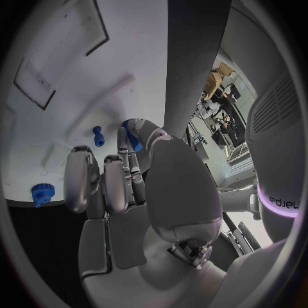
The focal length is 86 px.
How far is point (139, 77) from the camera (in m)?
0.09
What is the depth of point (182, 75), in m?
0.13
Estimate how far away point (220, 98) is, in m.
1.74
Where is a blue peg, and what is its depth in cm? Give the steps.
Pixel: (97, 135)
Endpoints: (96, 126), (100, 147)
Span in pixels = √((100 - 96)² + (147 - 126)²) = 21 px
Physical span ≈ 2.4 cm
Distance from the camera = focal length · physical span / span in pixels = 86 · 2.4 / 21 = 9.8 cm
